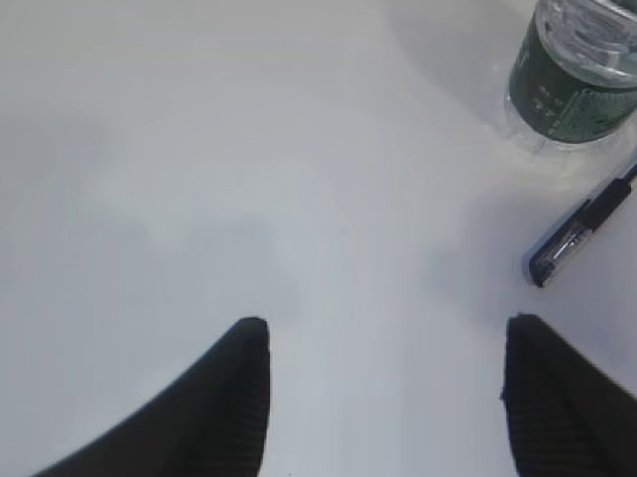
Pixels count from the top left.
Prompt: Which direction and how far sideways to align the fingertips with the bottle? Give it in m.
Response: Right by 0.080m

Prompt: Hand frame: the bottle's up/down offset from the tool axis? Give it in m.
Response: Up by 0.050m

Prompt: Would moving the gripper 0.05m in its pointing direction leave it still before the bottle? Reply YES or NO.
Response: YES

